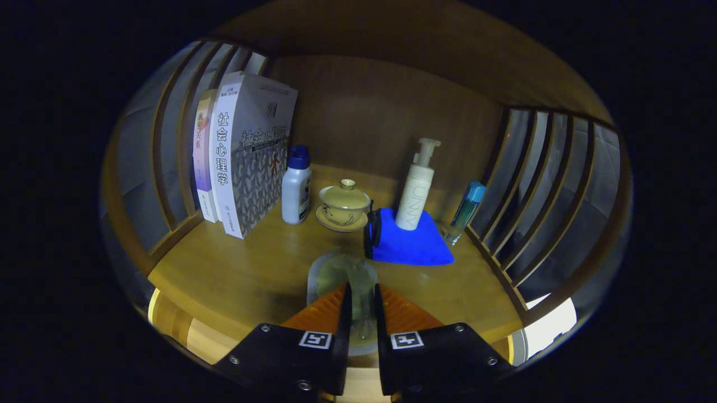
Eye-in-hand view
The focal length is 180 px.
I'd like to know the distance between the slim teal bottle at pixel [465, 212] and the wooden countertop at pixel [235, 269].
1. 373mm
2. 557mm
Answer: 1
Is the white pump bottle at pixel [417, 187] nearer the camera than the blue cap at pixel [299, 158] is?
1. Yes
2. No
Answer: 2
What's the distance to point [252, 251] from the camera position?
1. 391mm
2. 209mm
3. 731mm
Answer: 2
